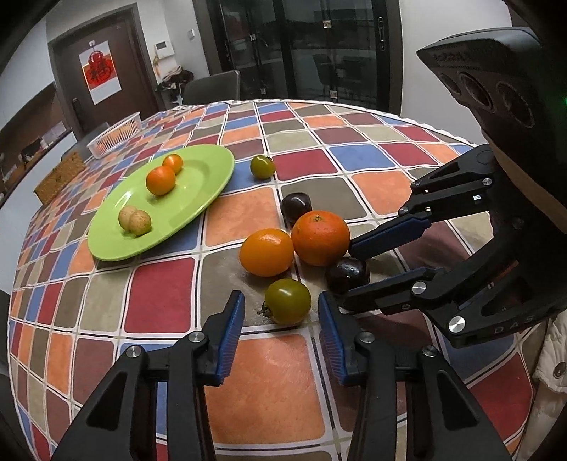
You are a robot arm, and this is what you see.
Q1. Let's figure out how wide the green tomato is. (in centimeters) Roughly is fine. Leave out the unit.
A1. 3

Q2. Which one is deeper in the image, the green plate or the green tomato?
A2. green plate

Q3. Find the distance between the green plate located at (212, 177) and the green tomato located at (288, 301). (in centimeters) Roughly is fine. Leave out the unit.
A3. 18

